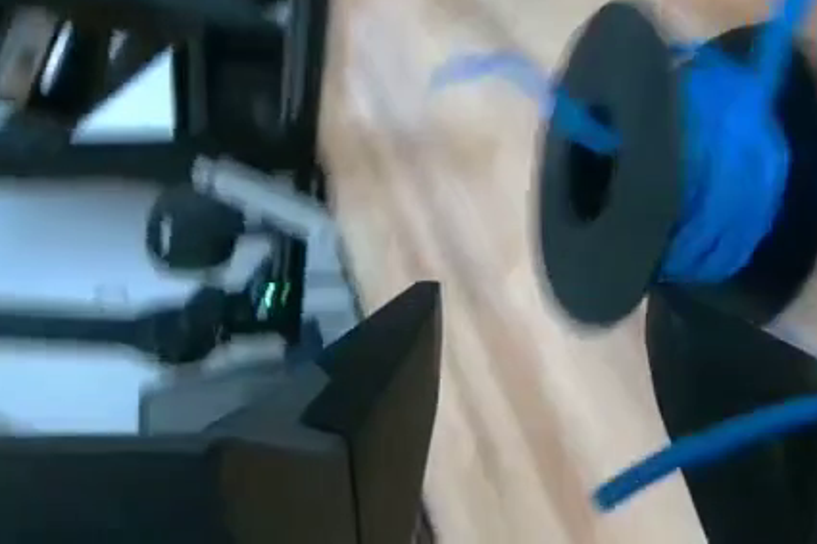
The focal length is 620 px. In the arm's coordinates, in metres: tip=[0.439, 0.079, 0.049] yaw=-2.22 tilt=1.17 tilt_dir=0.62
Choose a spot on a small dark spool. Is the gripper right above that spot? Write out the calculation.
Small dark spool: pixel (612, 197)
Spot straight below the gripper: (754, 281)
Offset right in the image ≈ -0.013 m
Offset up in the image ≈ 0.018 m
Image right, in the arm's axes = (cos(yaw), sin(yaw)) = (cos(-2.22), sin(-2.22)) = (-0.605, -0.797)
Image up, in the arm's axes = (-sin(yaw), cos(yaw)) = (0.797, -0.605)
Move = offset right * image right + offset up * image up = -0.013 * (-0.605, -0.797) + 0.018 * (0.797, -0.605) = (0.022, -0.001) m
Target = tip + move = (0.439, 0.079) + (0.022, -0.001) = (0.461, 0.078) m
Length of the move = sqrt(0.022^2 + (-0.001)^2) = 0.022 m
Lined up (within 0.02 m)? 0.022 >= 0.02, so no
